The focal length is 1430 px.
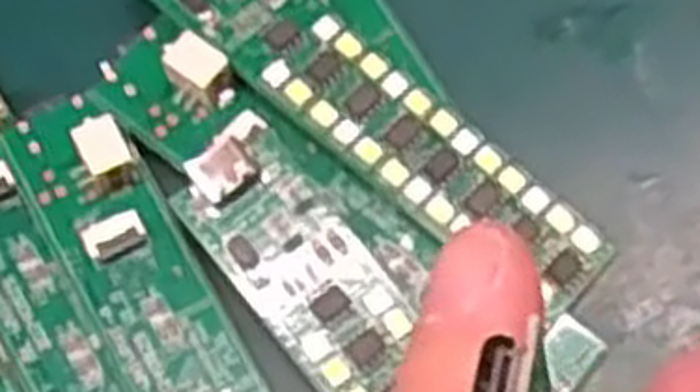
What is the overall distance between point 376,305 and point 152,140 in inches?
1.67

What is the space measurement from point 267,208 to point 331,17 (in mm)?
32

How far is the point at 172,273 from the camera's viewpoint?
8.16 inches

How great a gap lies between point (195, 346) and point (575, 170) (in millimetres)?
61

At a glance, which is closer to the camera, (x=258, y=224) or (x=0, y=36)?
(x=258, y=224)

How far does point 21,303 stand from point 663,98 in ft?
0.324

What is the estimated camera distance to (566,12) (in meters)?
0.219

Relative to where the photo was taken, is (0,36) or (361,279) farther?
(0,36)

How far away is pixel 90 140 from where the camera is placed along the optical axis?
0.207 m

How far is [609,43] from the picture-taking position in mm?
217

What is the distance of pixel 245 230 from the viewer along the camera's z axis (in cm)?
20.3

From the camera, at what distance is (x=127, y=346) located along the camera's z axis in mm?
203

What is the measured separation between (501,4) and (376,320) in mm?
55

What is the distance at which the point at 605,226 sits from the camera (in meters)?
0.209

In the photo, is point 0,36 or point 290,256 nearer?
point 290,256

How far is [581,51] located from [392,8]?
0.030 m

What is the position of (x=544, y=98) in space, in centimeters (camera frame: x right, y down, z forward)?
(2.9, -1.5, 21.6)

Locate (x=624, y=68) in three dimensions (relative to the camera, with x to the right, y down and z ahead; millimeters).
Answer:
(42, -19, 216)

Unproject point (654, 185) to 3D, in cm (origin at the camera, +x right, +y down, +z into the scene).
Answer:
(4.5, -0.2, 21.0)

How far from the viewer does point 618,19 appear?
21.8 centimetres

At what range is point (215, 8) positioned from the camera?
21.5 centimetres
